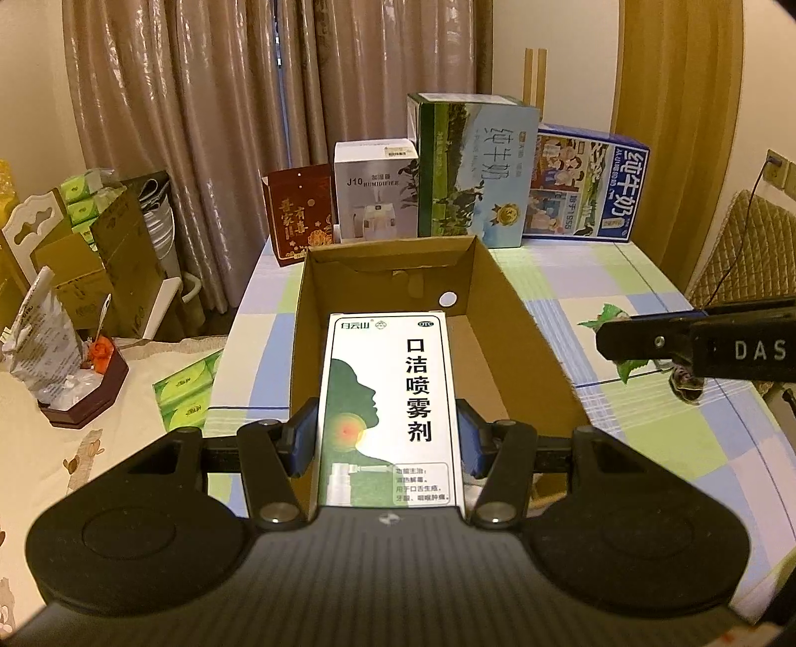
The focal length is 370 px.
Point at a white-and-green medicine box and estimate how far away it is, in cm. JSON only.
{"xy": [389, 408], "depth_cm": 13.9}
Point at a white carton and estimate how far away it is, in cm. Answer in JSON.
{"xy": [376, 192], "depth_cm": 57.9}
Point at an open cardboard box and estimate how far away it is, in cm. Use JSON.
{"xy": [523, 329], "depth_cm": 34.3}
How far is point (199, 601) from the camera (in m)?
0.036
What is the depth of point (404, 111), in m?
1.308
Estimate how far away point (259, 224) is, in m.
1.590
